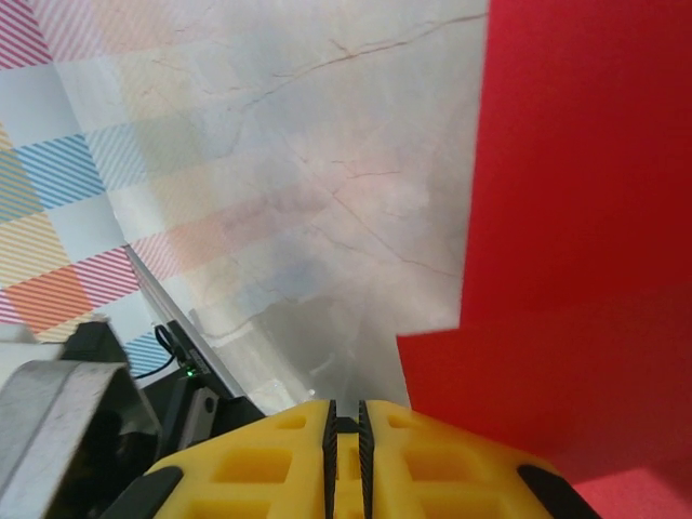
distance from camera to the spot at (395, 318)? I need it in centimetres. Approximately 12.7 cm
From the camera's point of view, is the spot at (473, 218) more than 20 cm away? Nope
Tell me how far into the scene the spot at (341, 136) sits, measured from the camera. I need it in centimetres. Approximately 11.2 cm
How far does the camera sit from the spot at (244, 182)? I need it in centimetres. Approximately 17.5 cm
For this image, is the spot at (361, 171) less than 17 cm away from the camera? Yep
